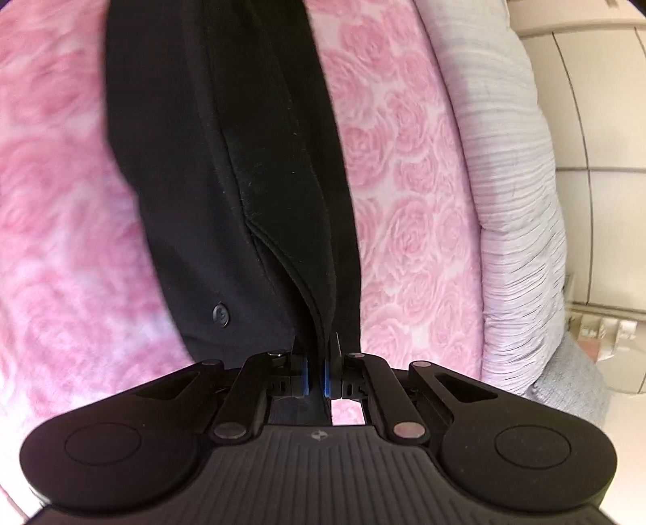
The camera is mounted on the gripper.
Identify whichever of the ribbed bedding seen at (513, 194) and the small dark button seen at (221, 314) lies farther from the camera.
The ribbed bedding is further away.
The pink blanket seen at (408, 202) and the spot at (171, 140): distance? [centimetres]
I get 36.4 cm.
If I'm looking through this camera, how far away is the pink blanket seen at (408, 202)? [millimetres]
The depth is 467 mm.
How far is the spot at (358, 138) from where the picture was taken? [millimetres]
The spot at (358, 138) sits about 393 mm away.
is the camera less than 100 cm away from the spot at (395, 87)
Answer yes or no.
Yes.
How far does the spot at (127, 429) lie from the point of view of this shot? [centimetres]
Its depth is about 4.6 cm.
